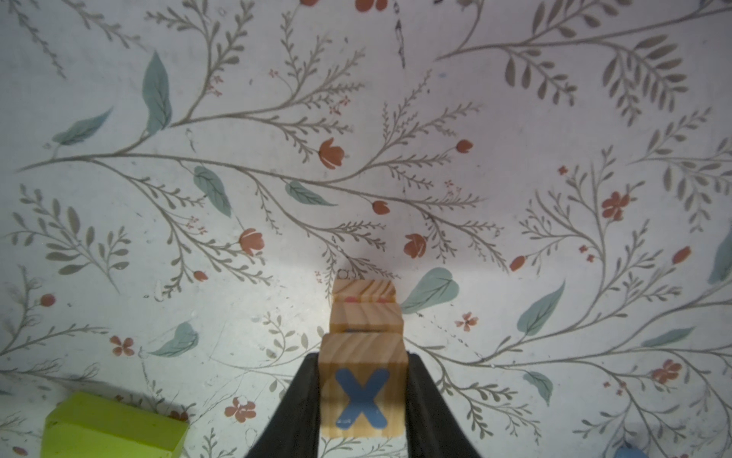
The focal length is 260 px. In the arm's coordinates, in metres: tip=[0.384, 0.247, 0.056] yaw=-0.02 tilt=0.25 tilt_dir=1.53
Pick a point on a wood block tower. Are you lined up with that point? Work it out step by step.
Wood block tower: pixel (362, 360)
Where the gripper would land: (360, 369)
Error right in the picture ≈ 0.001 m
Error up in the picture ≈ 0.011 m
Picture right, in the arm's axes = (cos(yaw), sin(yaw)) = (cos(-0.02), sin(-0.02)) = (1.000, -0.020)
Picture up, in the arm's axes = (-sin(yaw), cos(yaw)) = (0.020, 1.000)
Move = error right × picture right + error up × picture up = 0.001 × (1.000, -0.020) + 0.011 × (0.020, 1.000) = (0.001, 0.011) m
Goal = tip + move = (0.384, 0.247) + (0.001, 0.011) = (0.385, 0.258) m
Distance to move = √(0.001² + 0.011²) = 0.011 m
Lined up (within 0.02 m)? 0.011 < 0.02, so yes
